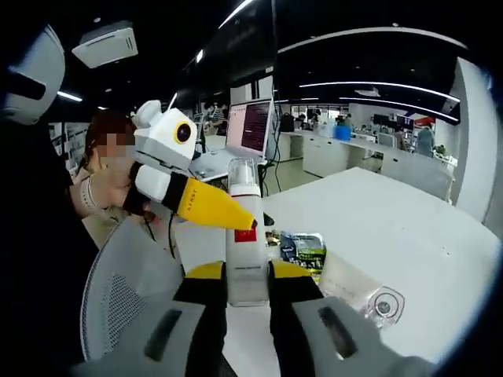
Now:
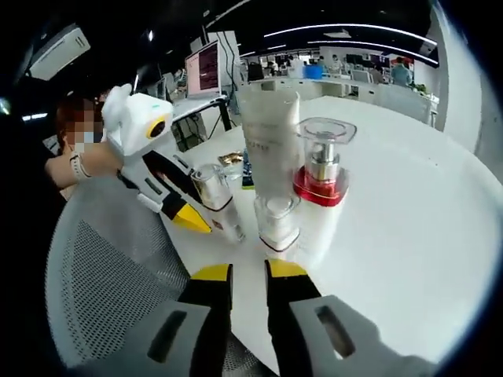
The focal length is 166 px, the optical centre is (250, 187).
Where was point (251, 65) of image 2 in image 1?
[285, 116]
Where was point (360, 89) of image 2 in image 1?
[385, 156]
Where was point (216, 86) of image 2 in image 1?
[260, 149]
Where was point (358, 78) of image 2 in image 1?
[383, 141]
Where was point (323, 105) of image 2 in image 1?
[353, 182]
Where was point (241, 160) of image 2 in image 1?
[277, 244]
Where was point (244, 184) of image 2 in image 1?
hidden
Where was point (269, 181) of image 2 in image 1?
hidden
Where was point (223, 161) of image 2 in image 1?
hidden
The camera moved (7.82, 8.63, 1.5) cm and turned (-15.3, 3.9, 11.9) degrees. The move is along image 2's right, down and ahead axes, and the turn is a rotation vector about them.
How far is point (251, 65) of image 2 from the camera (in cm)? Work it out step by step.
Same point in image 1: (285, 116)
Lens distortion: too large to triangulate
Estimated depth ~ 278.5 cm
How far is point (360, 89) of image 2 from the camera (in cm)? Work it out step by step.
Same point in image 1: (385, 156)
Lens distortion: too large to triangulate
Estimated depth ~ 152.6 cm
